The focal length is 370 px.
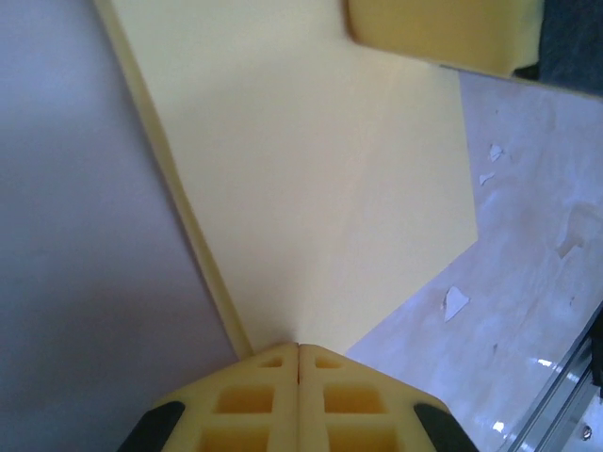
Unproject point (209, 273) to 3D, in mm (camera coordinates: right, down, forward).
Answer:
(-18, 9, 79)

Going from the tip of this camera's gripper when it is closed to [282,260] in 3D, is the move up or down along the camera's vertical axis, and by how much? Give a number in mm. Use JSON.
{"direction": "up", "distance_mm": 27}

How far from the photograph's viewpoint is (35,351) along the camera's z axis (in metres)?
0.063

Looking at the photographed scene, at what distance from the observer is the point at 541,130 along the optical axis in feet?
0.507

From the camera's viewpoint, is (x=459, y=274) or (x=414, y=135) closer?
(x=414, y=135)

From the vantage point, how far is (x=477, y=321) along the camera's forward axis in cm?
14.8

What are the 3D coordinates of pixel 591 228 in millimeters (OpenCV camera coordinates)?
(167, 0, 206)

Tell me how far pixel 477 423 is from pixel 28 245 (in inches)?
7.20

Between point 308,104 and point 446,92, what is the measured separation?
54mm

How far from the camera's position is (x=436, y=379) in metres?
0.138

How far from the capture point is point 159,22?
2.59 inches

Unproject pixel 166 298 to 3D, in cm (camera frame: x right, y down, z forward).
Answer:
(-2.6, 1.4, 7.5)

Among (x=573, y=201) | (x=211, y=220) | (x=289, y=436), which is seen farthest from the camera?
(x=573, y=201)

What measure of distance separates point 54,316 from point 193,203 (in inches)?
1.24

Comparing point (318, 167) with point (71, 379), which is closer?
point (71, 379)

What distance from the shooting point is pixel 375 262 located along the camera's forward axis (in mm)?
109

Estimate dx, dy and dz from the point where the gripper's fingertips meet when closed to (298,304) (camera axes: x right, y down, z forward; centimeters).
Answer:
(0.0, -1.5, 0.1)

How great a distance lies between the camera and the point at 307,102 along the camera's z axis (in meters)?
0.086

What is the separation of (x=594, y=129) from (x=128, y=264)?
0.225m

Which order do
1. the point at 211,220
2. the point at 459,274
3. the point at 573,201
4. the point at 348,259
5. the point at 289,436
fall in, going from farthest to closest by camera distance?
the point at 573,201 > the point at 459,274 > the point at 348,259 > the point at 211,220 > the point at 289,436

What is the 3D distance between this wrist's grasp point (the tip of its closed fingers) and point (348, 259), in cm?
3.0

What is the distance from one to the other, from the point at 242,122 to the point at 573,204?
188 millimetres

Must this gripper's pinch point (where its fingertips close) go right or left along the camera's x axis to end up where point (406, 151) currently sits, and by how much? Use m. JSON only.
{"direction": "right", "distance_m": 0.032}

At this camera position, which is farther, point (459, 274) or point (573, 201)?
point (573, 201)

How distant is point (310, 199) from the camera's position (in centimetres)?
9.1

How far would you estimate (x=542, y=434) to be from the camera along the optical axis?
0.213 metres
